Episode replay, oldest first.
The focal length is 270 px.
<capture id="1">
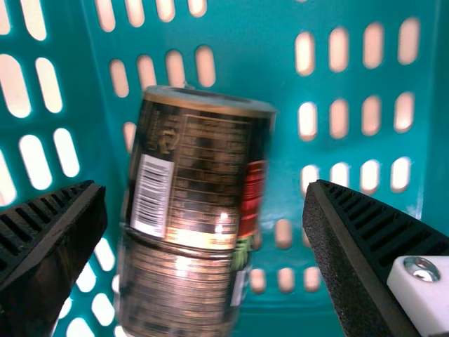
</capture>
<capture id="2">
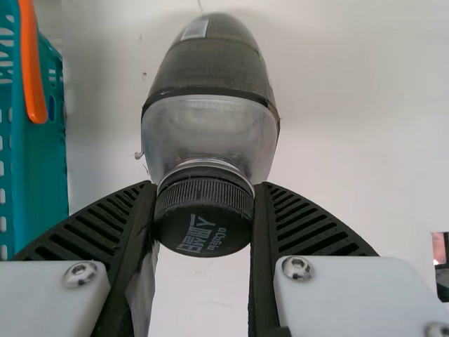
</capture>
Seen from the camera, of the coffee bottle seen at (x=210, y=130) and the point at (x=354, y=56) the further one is the point at (x=354, y=56).
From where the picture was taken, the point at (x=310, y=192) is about 239 millimetres away.
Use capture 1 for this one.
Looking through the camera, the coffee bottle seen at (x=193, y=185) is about 102 millimetres away.
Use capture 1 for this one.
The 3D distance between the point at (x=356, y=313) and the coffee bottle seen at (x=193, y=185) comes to 64 millimetres.
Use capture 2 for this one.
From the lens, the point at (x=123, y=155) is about 234 millimetres away.
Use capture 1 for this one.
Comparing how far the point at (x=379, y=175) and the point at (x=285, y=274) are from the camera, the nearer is the point at (x=379, y=175).
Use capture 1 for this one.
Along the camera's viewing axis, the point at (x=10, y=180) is 113 millimetres out.
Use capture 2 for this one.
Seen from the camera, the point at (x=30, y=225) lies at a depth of 169 millimetres.
